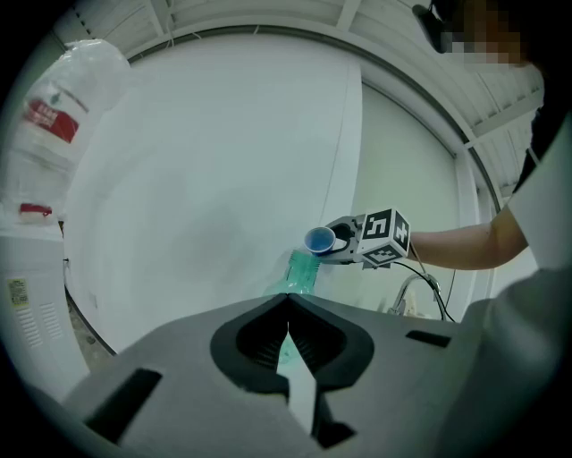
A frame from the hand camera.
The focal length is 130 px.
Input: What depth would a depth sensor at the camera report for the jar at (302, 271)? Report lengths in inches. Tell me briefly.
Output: It's 9.9 inches away.
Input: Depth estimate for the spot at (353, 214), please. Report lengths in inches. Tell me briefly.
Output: Somewhere near 22.9 inches.
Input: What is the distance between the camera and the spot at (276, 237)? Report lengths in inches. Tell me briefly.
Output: I'd estimate 15.1 inches.
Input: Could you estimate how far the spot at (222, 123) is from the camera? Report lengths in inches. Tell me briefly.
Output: Looks like 15.7 inches.
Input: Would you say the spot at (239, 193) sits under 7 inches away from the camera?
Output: No
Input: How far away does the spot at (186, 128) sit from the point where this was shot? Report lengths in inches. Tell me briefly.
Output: Roughly 15.0 inches from the viewpoint.
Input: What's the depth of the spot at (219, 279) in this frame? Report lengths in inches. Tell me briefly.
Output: It's about 14.1 inches away.
